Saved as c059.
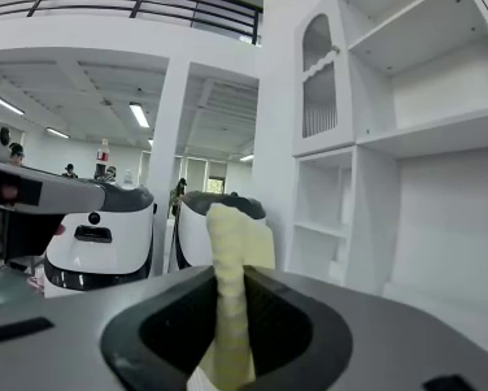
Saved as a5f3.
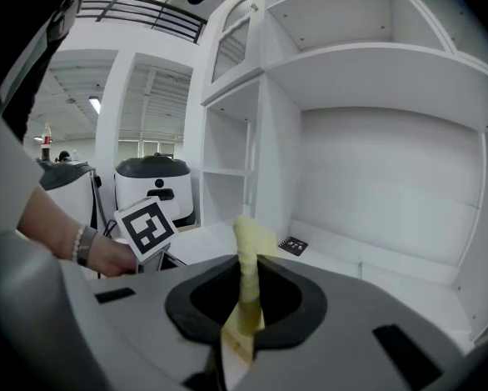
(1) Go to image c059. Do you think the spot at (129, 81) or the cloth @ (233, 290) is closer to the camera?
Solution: the cloth @ (233, 290)
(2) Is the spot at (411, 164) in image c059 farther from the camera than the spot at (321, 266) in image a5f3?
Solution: yes
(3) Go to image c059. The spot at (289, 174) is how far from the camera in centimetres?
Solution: 129.1 centimetres
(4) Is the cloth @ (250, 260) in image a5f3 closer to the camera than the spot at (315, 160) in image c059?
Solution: yes
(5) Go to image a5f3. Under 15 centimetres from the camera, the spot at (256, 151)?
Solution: no
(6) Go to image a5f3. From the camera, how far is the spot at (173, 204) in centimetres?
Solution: 75.9 centimetres
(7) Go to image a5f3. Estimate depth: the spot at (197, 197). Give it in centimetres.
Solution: 107.1 centimetres
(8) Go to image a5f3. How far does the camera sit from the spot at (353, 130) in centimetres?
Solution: 29.4 centimetres
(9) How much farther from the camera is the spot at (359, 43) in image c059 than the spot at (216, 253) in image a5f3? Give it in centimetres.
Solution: 7.8 centimetres
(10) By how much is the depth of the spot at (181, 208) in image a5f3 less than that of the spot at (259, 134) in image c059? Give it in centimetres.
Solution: 105.2 centimetres
